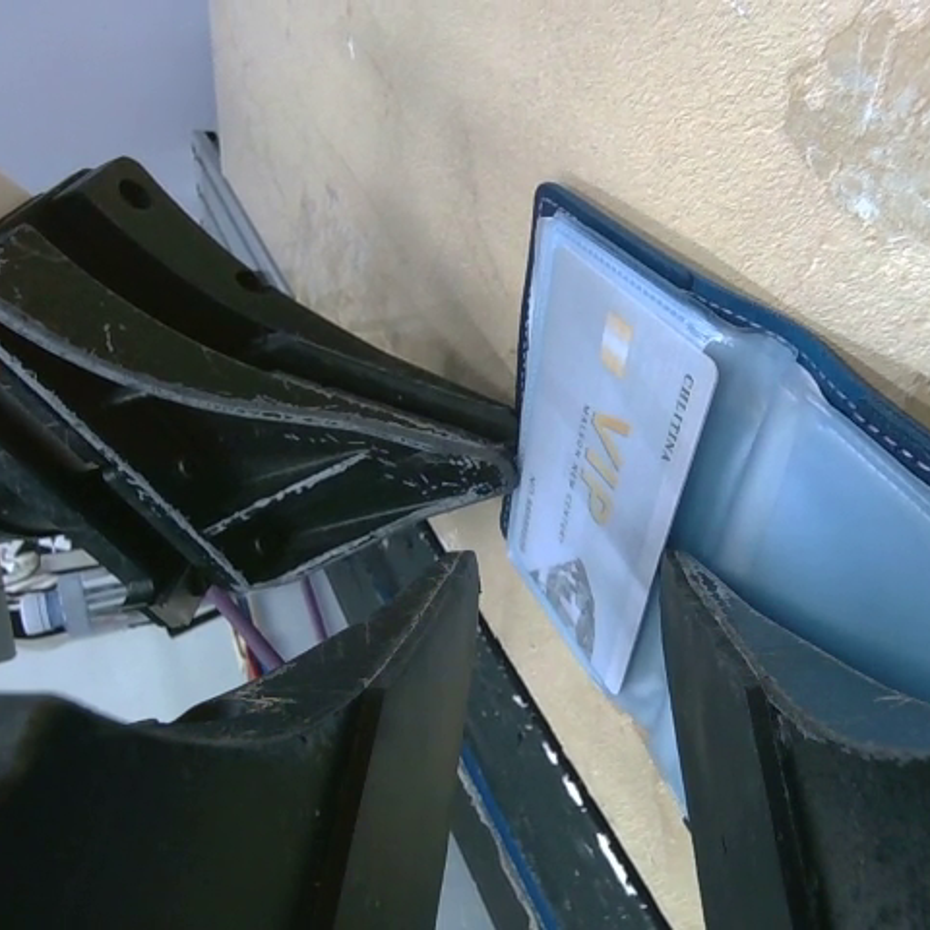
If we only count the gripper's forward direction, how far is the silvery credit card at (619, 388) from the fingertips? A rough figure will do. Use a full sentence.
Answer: The approach-axis offset between the TCP and the silvery credit card at (619, 388) is 2 cm.
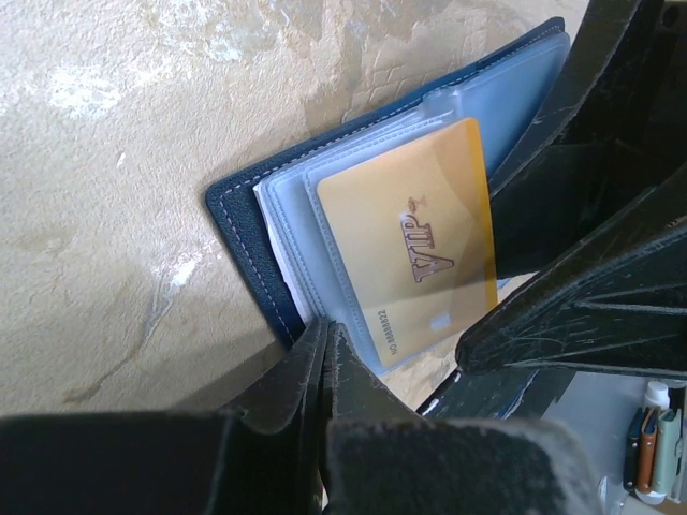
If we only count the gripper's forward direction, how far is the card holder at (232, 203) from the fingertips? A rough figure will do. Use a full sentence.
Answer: The approach-axis offset between the TCP and the card holder at (232, 203) is 1 cm.
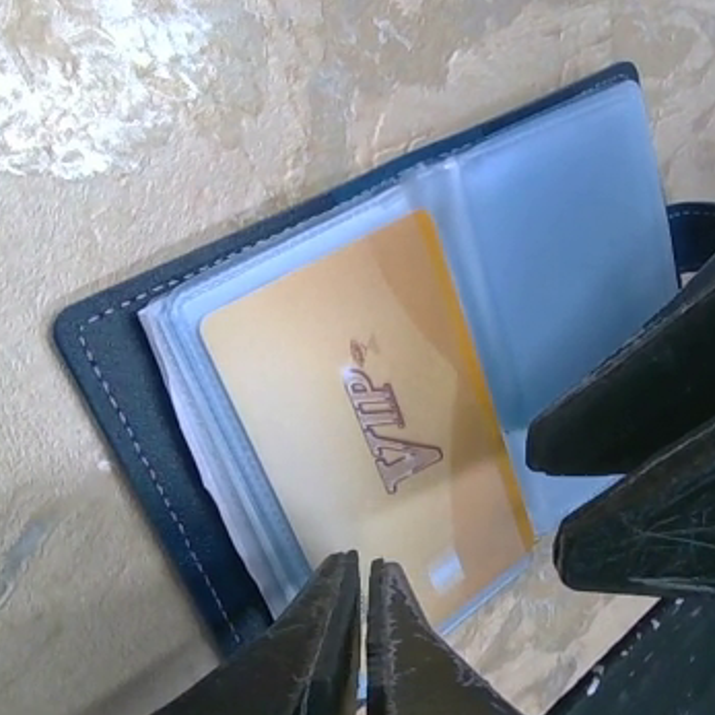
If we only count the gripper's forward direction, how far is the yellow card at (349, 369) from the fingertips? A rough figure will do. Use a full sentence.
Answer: The approach-axis offset between the TCP and the yellow card at (349, 369) is 3 cm.
